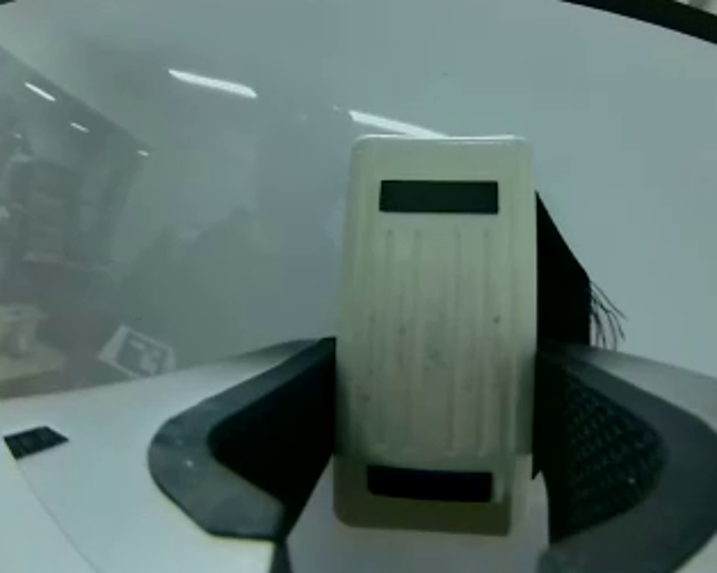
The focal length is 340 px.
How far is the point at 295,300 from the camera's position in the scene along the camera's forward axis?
14.1 cm

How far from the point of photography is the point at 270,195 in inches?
5.74

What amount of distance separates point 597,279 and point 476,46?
4.49 inches

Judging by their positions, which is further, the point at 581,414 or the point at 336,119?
the point at 336,119

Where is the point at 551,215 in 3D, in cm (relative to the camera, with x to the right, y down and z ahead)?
(7.2, -2.4, 11.5)

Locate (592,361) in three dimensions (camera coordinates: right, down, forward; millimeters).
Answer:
(54, 21, 73)

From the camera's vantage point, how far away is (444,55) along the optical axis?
12.7 centimetres

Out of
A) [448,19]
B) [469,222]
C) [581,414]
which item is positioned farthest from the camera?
[448,19]

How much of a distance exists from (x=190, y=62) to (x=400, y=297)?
178 mm

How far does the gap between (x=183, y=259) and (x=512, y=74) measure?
169mm

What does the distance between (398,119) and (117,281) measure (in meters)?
0.16

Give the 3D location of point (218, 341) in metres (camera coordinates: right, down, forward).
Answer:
(-0.059, 0.024, 0.150)

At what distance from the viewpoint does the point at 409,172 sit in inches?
3.63

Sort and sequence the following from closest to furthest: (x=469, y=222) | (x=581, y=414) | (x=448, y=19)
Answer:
(x=581, y=414) < (x=469, y=222) < (x=448, y=19)

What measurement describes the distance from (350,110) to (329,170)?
0.03 metres

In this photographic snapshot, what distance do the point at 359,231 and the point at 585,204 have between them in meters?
0.09

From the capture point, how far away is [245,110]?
0.498 ft

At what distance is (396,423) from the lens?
96 millimetres

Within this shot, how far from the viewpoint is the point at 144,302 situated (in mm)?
162

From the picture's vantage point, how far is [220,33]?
160 mm

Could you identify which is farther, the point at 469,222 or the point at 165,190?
the point at 165,190

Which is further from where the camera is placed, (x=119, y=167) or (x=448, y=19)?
(x=119, y=167)

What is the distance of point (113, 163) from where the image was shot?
17.4 centimetres
